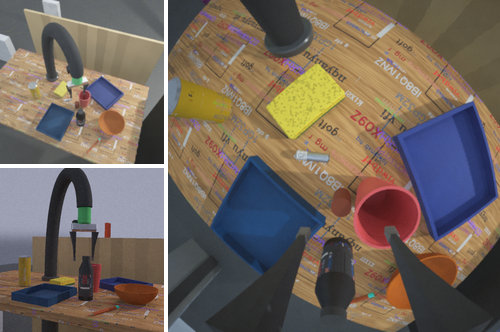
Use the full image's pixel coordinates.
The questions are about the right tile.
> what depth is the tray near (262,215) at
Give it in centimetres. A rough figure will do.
Roughly 29 centimetres.
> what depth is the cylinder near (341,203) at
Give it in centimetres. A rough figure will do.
Roughly 22 centimetres.
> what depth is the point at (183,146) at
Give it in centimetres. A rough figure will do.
Roughly 29 centimetres.
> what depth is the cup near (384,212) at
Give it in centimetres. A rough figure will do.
Roughly 23 centimetres.
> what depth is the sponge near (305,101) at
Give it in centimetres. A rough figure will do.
Roughly 23 centimetres.
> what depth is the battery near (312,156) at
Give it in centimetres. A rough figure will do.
Roughly 26 centimetres.
